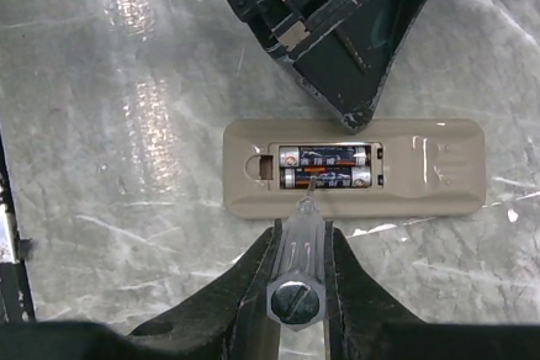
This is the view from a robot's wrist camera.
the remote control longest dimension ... 5 inches
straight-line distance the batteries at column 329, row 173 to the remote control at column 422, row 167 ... 2 inches
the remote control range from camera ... 10 inches
